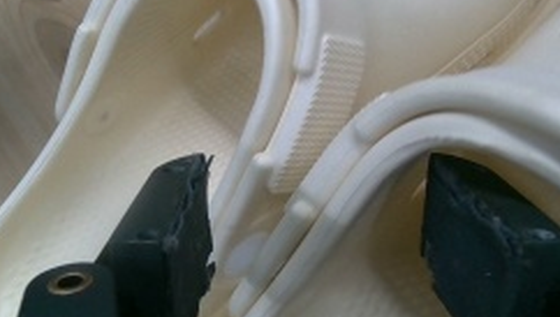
[request] How far does the camera sit from the surface at 494,54? Give it in cm.
[reply] 15.5
[request] Depth reading at the surface at 484,100? Give it in cm.
[reply] 9.0
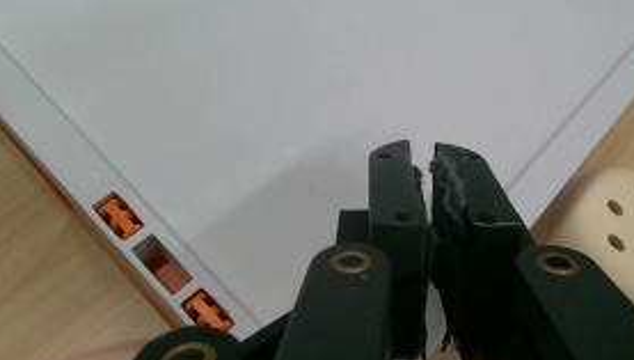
[request] How far does the camera sit from the surface at 248,225? Give it in cm.
[reply] 10.6
[request] Depth reading at the surface at 216,182? Give it in cm.
[reply] 11.0
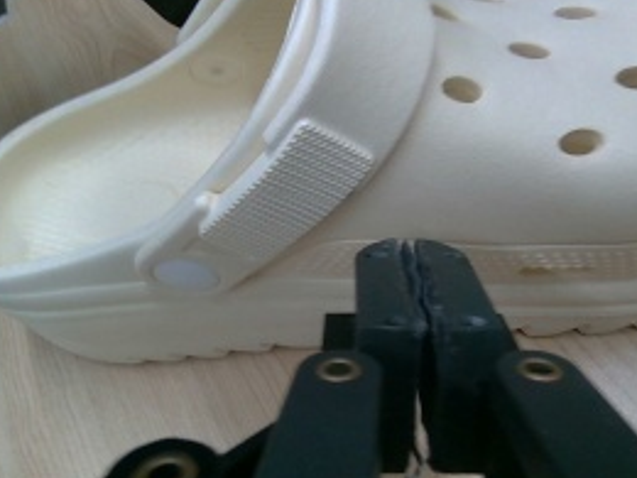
[request] How far does the camera sit from the surface at 52,138? Give it in cm.
[reply] 19.4
[request] Depth reading at the surface at 584,55? Give it in cm.
[reply] 11.3
